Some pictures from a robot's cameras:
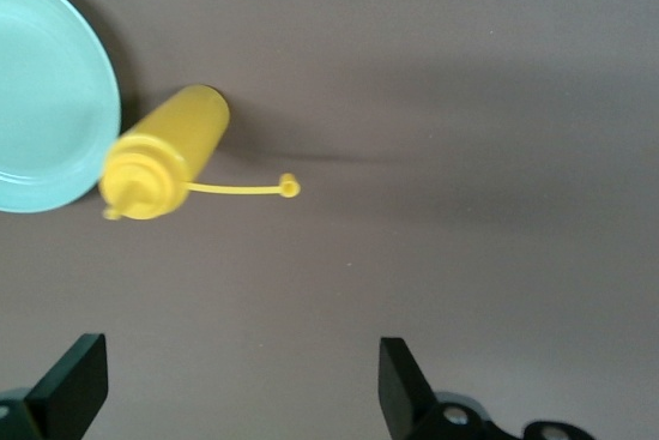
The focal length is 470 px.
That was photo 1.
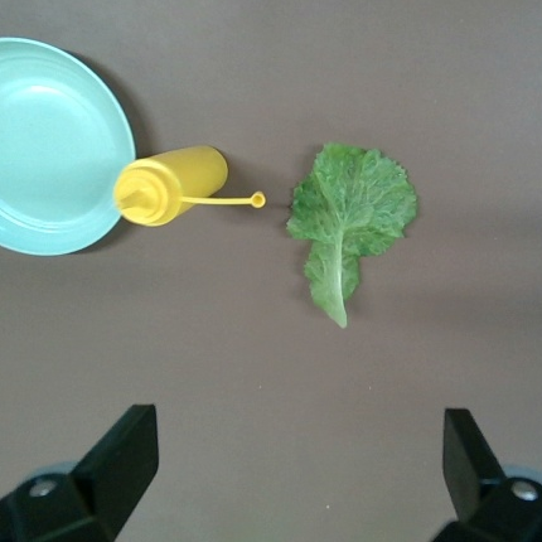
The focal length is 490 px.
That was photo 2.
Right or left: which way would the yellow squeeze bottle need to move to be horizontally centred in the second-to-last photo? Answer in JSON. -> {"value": "right"}
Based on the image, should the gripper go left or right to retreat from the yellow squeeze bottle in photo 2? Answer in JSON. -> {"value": "right"}
